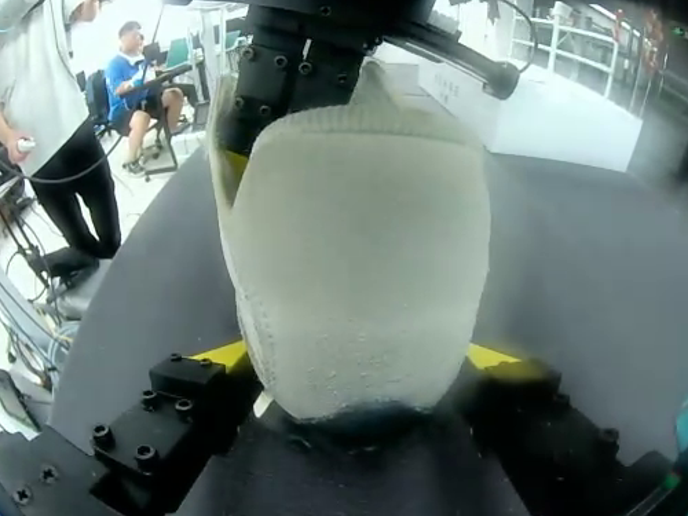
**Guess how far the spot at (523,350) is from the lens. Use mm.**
About 128 mm

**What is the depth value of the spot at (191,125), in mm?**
About 1639 mm

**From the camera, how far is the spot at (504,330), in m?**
About 0.138 m

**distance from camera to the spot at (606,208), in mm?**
About 218 mm

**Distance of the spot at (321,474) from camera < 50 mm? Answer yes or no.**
No

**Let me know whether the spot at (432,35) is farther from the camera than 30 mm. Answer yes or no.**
Yes

